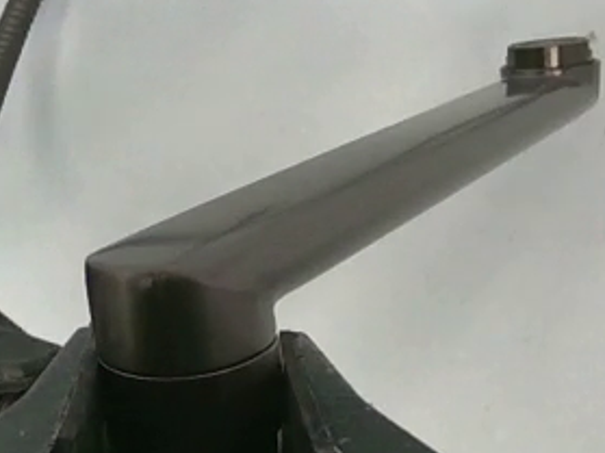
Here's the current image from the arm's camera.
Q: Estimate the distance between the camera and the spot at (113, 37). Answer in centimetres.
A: 38.3
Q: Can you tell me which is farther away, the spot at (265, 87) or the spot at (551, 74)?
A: spot at (265, 87)
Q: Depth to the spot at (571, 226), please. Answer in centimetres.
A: 35.7
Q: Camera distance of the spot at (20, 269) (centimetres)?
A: 39.1
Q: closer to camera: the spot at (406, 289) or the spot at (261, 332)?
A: spot at (261, 332)
